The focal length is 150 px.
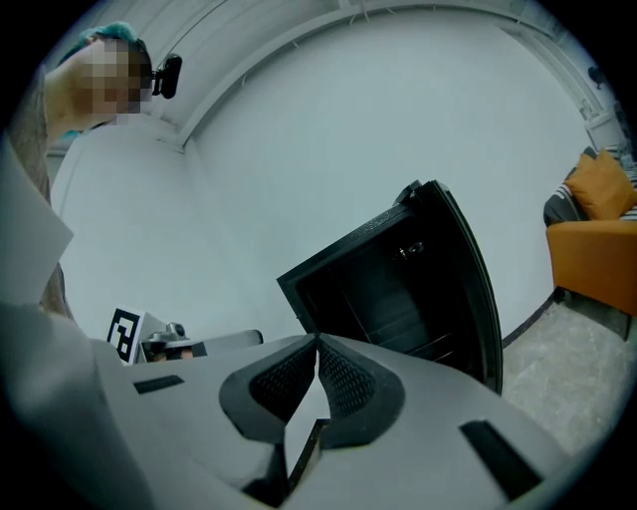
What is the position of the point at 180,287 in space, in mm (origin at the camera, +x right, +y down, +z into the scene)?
(-781, 175, 663)

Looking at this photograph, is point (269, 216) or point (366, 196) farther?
point (269, 216)

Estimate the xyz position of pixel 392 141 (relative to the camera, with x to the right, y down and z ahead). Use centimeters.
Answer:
(35.1, -54.7, 57.4)

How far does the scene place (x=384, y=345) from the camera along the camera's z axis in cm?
59.1

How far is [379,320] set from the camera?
1.945 ft

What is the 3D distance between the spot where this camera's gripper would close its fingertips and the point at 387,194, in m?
0.69

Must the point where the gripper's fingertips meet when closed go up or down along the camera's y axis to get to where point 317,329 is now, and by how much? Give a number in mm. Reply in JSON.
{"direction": "down", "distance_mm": 124}

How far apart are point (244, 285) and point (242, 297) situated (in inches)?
3.68

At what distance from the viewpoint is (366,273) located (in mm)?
598

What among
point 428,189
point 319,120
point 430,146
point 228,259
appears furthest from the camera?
point 228,259

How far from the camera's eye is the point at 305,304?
0.35 metres

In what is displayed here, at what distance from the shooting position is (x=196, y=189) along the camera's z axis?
968 mm

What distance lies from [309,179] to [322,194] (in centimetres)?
11.4

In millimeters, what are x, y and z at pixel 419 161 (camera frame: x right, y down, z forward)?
(463, -436, 550)

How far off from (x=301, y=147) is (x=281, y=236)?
0.50m

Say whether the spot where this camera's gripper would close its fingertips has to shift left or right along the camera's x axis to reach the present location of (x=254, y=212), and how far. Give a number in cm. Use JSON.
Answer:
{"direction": "left", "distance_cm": 37.8}

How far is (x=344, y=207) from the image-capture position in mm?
684

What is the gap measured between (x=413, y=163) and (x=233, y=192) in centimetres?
104.8

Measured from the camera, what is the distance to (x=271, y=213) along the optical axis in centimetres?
80.3

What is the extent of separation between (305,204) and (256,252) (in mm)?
402

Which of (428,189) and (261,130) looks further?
(261,130)

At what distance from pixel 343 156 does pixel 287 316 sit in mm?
911

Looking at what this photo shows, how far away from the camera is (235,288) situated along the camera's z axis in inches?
36.77

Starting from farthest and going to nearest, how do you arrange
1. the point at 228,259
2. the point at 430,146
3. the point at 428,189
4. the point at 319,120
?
1. the point at 228,259
2. the point at 319,120
3. the point at 430,146
4. the point at 428,189

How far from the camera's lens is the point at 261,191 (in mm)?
810

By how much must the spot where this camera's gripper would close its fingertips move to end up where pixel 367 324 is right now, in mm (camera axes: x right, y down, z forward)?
(220, 245, 504)
